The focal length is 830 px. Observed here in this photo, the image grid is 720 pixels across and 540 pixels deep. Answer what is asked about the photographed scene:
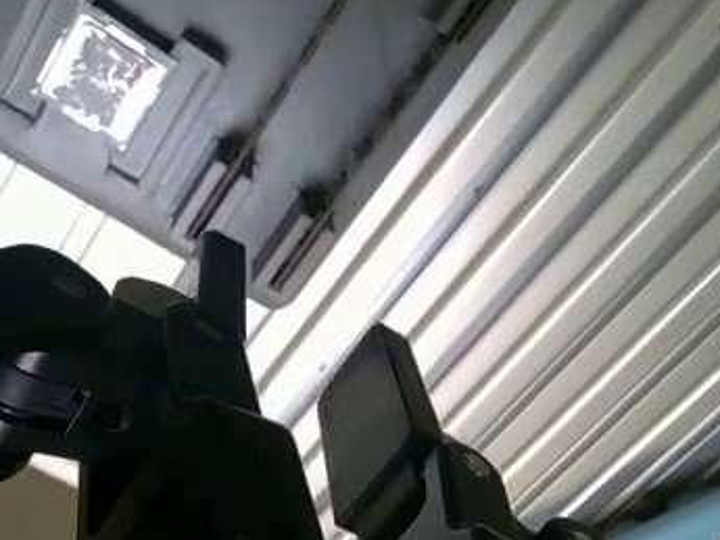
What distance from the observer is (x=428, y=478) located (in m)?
0.12

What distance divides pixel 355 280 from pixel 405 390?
0.21 meters

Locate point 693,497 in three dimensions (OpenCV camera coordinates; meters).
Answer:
(0.150, 0.103, 0.383)

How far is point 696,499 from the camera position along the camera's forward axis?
37.7 cm

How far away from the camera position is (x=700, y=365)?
1.224ft

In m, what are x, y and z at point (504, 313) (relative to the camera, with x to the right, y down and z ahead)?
(0.060, 0.019, 0.354)

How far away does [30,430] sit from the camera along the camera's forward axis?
9.4 centimetres

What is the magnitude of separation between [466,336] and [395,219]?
0.205 ft

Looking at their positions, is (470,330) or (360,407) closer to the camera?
(360,407)

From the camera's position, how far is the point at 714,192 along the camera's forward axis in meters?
0.34

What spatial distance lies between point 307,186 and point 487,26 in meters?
0.08

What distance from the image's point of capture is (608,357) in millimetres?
368

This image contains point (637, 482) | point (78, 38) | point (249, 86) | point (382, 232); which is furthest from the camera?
point (637, 482)

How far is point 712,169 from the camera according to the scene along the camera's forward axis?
1.103 ft

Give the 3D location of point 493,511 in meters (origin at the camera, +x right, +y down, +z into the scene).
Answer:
(0.018, 0.033, 0.113)

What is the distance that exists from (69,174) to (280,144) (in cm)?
7.9

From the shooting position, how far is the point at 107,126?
28.5cm

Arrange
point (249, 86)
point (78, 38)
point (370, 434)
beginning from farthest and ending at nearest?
point (249, 86) > point (78, 38) > point (370, 434)

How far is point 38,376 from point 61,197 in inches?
9.35

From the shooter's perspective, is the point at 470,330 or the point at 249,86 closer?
the point at 249,86

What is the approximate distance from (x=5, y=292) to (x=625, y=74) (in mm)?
273

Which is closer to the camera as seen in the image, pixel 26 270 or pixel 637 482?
pixel 26 270

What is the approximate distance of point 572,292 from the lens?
35.4 centimetres
